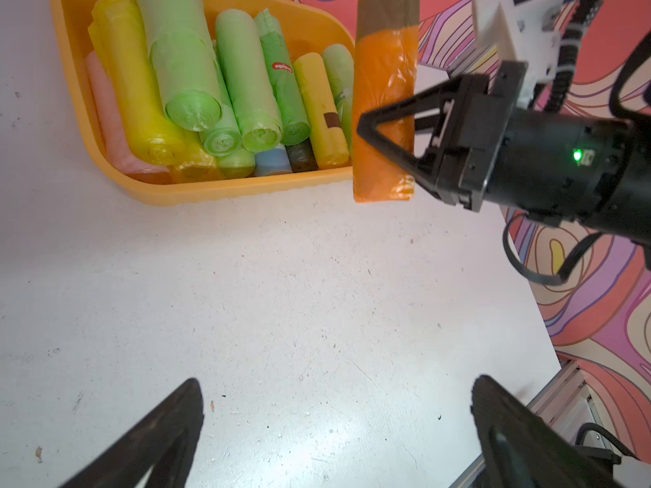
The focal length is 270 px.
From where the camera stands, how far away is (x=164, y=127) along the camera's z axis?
9.32 inches

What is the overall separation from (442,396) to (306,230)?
0.306m

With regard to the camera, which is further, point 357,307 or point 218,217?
point 357,307

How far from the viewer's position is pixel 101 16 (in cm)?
24.8

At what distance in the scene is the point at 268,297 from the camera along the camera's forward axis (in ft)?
1.074

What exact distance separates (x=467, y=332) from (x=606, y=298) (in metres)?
0.330

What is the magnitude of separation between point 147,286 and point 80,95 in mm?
163

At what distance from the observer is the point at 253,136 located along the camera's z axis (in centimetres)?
29.9

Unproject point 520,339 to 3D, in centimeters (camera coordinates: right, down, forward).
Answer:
(38.4, 17.5, 52.5)

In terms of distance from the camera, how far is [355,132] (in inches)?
8.55

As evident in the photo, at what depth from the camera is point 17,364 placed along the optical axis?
22.5 cm

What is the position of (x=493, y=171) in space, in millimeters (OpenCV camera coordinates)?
(102, -41, 161)

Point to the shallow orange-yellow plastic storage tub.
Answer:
(239, 192)

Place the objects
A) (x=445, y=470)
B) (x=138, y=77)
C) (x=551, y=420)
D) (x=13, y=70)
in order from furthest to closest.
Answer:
(x=551, y=420)
(x=445, y=470)
(x=13, y=70)
(x=138, y=77)

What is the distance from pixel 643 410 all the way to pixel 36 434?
0.907 metres

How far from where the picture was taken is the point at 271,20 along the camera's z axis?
0.334 metres

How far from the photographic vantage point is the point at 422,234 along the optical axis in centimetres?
47.7

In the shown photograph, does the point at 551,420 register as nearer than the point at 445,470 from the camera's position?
No
